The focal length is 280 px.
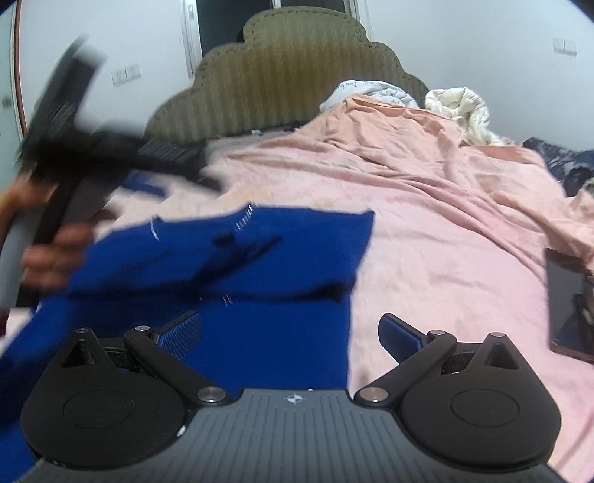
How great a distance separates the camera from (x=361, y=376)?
176 mm

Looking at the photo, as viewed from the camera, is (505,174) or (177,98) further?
(177,98)

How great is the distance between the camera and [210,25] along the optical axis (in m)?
1.188

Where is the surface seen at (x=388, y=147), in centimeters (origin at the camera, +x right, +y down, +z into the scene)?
(22.5, -23.9, 59.5)

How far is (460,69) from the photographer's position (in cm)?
147.8

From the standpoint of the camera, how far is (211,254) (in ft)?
1.071

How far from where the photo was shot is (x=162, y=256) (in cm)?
33.6

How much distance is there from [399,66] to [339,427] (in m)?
2.178

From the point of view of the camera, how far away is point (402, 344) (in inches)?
4.03

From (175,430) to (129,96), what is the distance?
1.703 meters

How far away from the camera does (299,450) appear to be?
0.134 feet

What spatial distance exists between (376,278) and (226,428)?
0.779 feet

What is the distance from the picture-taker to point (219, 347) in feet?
0.685

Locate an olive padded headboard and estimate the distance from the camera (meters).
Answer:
[297, 74], 1.416 meters

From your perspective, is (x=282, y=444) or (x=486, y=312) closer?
(x=282, y=444)

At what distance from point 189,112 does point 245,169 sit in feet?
3.262

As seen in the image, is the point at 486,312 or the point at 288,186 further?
the point at 288,186

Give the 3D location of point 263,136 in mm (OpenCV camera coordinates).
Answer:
(-152, -576, 1345)
